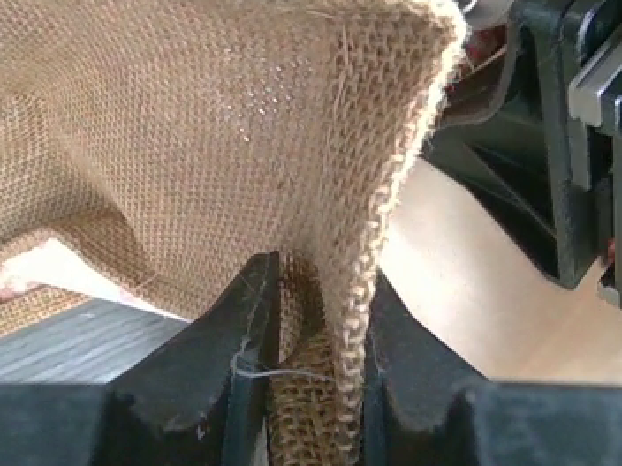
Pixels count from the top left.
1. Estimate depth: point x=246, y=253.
Close to 16.8 centimetres.
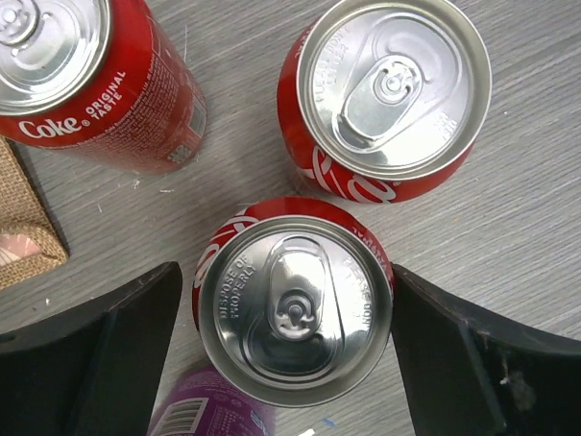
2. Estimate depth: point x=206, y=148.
Close to 21.5 centimetres.
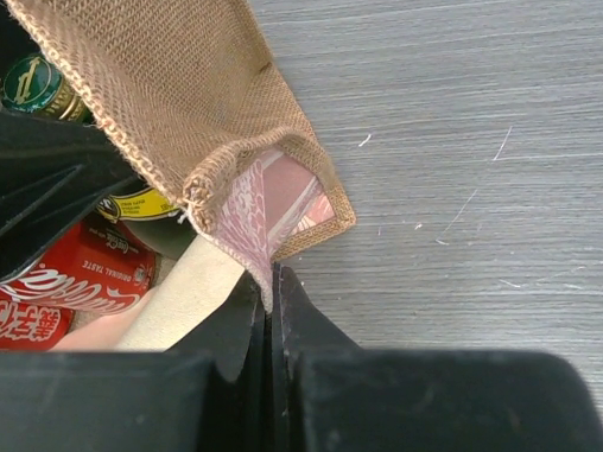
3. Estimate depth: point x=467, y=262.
Close to 30.5 centimetres.
